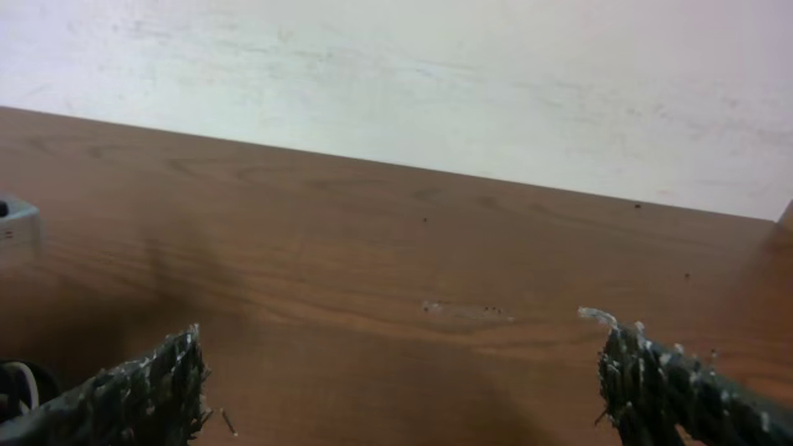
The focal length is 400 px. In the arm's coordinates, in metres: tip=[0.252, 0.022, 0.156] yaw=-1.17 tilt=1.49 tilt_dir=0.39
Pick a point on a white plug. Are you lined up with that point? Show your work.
White plug: pixel (20, 221)
Where the gripper would land if lowered vertically: below the picture
Gap right in the picture ≈ -0.164 m
Gap up in the picture ≈ 0.088 m
Picture right, in the arm's axes = (cos(yaw), sin(yaw)) = (cos(-1.17), sin(-1.17)) = (0.390, -0.921)
Picture up, in the arm's axes = (-sin(yaw), cos(yaw)) = (0.921, 0.390)
Move = gap right * picture right + gap up * picture up = -0.164 * (0.390, -0.921) + 0.088 * (0.921, 0.390) = (0.017, 0.185) m
New position = tip + move = (0.252, 0.022) + (0.017, 0.185) = (0.269, 0.207) m
Length of the move = sqrt(0.017^2 + 0.185^2) = 0.186 m
Lined up (within 0.02 m)? 0.186 >= 0.02, so no
